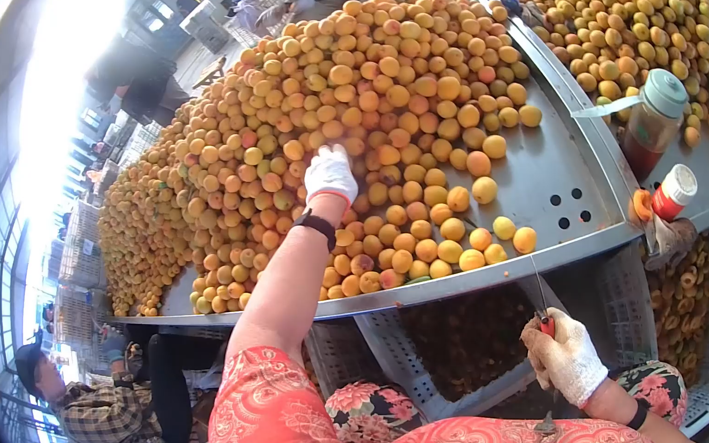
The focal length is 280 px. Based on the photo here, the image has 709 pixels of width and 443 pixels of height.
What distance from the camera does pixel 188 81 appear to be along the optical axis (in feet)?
11.658

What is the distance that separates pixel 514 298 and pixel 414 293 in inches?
15.63

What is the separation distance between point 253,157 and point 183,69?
17.298 feet

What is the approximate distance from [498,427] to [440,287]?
0.199 m

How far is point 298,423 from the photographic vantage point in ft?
0.528

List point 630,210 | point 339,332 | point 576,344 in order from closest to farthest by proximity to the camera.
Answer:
point 576,344 < point 630,210 < point 339,332

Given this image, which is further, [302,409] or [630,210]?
[630,210]

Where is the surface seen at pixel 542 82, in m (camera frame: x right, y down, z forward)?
(0.347, -0.263, 0.397)

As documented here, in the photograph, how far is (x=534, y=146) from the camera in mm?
414

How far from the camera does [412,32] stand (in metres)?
0.445

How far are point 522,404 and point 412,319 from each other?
0.409 metres

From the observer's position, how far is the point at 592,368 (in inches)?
7.17

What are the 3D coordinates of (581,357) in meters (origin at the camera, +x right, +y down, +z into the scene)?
(0.228, 0.143, 0.195)

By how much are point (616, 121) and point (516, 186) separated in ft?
0.831

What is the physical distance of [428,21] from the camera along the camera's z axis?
45.3cm

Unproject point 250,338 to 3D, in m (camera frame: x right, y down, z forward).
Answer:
(-0.099, 0.109, 0.237)

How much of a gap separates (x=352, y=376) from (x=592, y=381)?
60.3cm

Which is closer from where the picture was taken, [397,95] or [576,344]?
[576,344]

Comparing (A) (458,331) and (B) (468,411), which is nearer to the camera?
(B) (468,411)

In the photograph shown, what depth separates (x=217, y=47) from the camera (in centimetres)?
353.0

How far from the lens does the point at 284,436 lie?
0.469 ft

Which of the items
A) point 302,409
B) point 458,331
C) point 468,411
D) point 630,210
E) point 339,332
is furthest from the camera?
point 339,332

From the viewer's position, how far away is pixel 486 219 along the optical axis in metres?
0.421
